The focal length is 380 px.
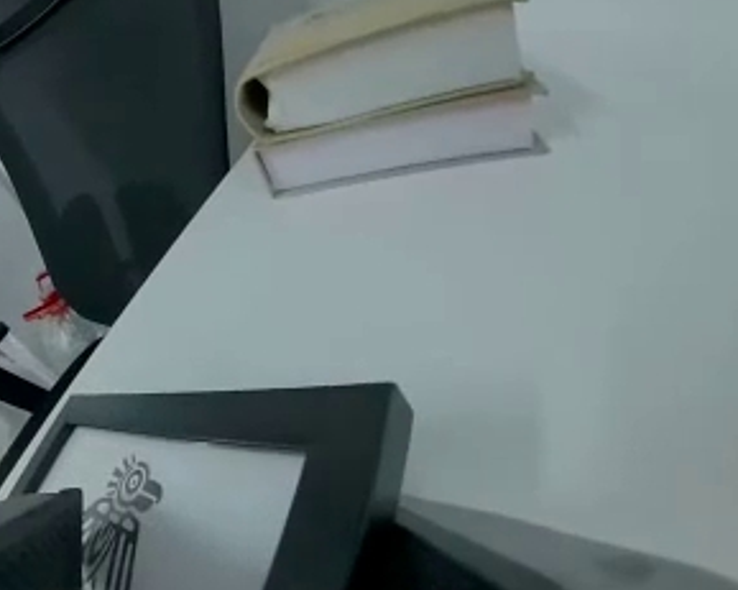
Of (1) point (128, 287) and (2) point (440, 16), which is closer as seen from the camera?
(2) point (440, 16)

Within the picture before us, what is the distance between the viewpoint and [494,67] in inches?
8.06

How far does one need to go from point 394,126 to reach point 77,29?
0.448 meters

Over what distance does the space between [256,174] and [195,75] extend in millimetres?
188

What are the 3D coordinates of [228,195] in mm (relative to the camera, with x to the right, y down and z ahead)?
(-103, -79, 282)

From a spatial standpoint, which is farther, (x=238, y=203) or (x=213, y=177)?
(x=213, y=177)

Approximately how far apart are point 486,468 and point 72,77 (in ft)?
1.976

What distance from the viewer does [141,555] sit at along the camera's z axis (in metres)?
0.074

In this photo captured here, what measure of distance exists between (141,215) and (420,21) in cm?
45.3

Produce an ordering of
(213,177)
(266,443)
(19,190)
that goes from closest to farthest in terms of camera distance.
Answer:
(266,443), (213,177), (19,190)

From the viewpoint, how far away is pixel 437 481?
4.76 inches

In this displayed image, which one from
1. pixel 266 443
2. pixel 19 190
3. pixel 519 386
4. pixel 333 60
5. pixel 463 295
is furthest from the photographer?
pixel 19 190

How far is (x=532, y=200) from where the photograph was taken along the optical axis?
8.25 inches

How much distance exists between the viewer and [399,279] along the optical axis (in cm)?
18.6

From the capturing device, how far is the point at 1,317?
69.9 centimetres

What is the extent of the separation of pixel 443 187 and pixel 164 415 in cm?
19.2

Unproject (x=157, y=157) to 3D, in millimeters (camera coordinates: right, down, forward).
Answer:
(-254, -183, 428)

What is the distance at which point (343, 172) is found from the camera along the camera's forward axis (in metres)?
0.246

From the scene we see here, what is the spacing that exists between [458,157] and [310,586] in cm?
23.0

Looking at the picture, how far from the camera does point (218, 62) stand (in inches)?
14.10

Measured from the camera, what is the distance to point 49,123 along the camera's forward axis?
424 millimetres

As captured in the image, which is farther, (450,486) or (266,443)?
(450,486)

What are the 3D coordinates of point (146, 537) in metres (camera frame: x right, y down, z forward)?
(-0.052, 0.063, 0.077)
